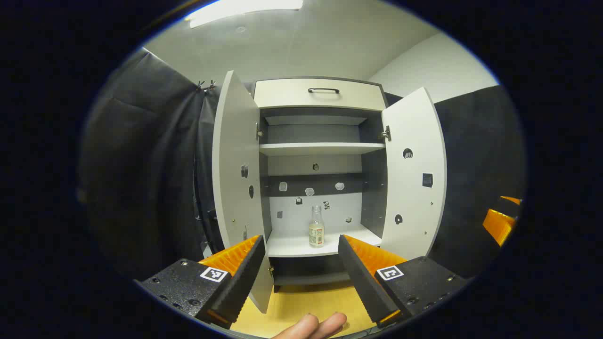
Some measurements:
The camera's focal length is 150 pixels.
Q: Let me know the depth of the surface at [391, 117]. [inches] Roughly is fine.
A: 17 in or so.
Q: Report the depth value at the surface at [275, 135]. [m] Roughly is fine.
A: Somewhere near 0.73 m.
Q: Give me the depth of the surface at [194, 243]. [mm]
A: That's 623 mm.
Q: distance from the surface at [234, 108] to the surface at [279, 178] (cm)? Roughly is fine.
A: It comes to 50 cm.
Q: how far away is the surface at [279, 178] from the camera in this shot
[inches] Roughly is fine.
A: Depth: 29 in.
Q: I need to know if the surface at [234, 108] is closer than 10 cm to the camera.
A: Nope
